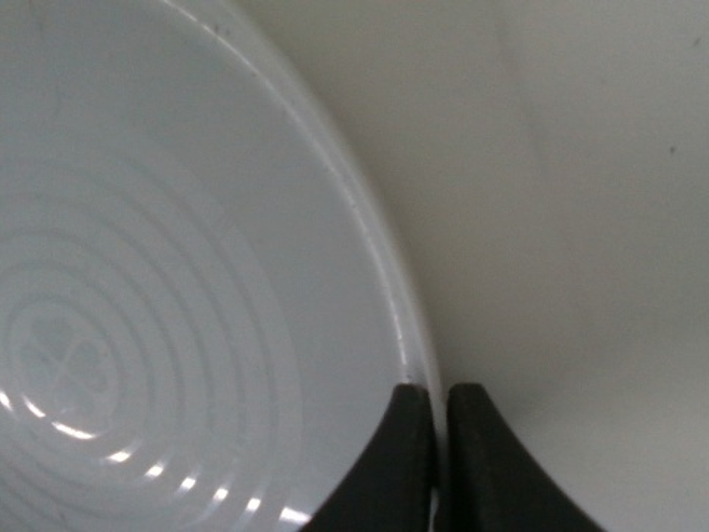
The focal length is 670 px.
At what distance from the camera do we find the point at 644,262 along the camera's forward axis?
105mm

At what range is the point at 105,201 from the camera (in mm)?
138

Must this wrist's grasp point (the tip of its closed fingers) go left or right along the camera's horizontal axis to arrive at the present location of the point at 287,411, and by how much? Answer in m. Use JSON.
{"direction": "left", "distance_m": 0.027}

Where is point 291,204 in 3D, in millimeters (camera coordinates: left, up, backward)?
(12, 11, -124)

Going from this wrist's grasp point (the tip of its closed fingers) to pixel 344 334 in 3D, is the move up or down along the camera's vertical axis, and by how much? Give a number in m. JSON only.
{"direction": "up", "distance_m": 0.020}

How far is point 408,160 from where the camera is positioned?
11.4cm

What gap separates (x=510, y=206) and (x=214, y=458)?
0.277 feet

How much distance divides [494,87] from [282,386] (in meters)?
0.070

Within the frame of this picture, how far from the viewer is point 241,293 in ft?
0.435

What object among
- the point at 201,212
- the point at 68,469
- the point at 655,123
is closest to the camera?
the point at 655,123

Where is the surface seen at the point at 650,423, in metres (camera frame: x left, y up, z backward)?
(-0.049, -0.026, -0.109)

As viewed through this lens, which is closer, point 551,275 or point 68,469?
point 551,275

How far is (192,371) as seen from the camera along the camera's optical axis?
141 mm

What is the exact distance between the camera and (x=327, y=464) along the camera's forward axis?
13.6 cm

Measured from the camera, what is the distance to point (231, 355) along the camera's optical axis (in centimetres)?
13.7

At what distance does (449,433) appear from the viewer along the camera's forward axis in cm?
10.6

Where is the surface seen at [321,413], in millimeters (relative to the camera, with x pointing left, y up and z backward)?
(7, -29, -133)

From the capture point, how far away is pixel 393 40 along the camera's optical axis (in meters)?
0.111

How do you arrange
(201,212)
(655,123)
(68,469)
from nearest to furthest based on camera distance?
(655,123) < (201,212) < (68,469)

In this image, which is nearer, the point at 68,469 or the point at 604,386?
the point at 604,386

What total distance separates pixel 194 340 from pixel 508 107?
3.05 inches

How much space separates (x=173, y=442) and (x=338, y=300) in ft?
0.175

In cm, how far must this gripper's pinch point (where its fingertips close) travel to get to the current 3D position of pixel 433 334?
2.0

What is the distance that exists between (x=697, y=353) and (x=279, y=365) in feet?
0.249

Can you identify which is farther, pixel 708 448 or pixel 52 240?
pixel 52 240

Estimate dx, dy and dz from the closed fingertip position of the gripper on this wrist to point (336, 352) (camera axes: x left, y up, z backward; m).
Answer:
(0.017, 0.016, -0.011)
